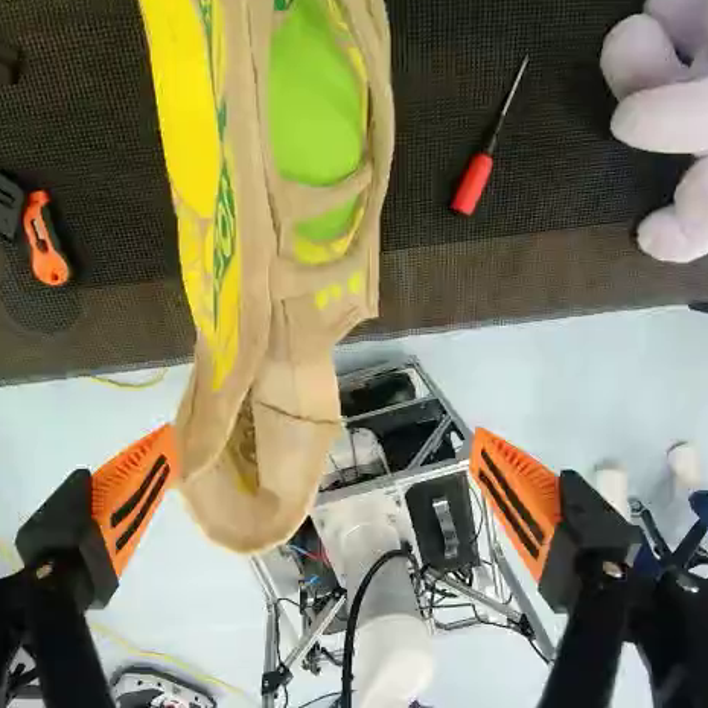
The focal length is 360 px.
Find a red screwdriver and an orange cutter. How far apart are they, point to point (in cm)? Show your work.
Red screwdriver: at (475, 181), depth ≈ 41.0 cm
Orange cutter: at (46, 241), depth ≈ 41.0 cm
Gap across the image ≈ 49.2 cm
Depth gap = 41.0 - 41.0 = 0.0 cm
Straight-line distance = √(gap across the image² + depth gap²) = √(49.2² + 0.0²) = 49.2 cm
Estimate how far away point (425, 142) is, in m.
0.411
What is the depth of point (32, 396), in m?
1.198
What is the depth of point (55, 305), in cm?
45.4
